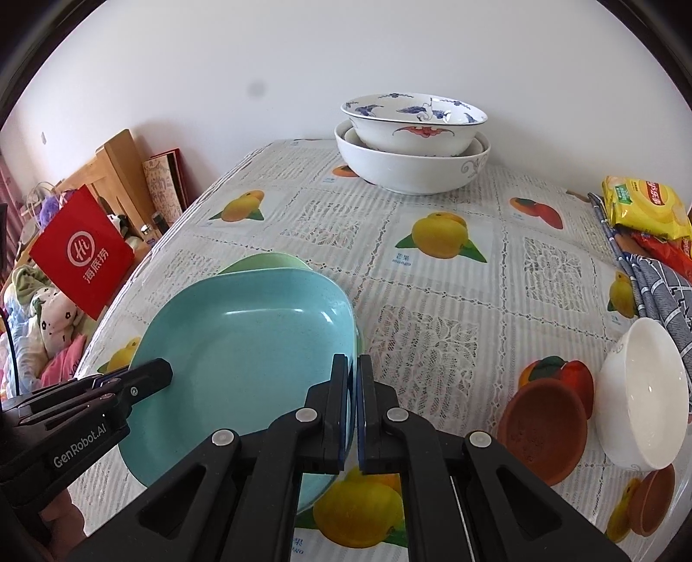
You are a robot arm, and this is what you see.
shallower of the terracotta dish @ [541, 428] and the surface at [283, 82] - The terracotta dish @ [541, 428].
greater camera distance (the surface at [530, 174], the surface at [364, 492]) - The surface at [530, 174].
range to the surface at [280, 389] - 0.145 m.
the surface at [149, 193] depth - 0.592 m.
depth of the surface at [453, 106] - 0.289 m.
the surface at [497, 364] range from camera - 0.172 m.
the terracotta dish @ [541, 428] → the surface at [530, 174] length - 0.409 m.
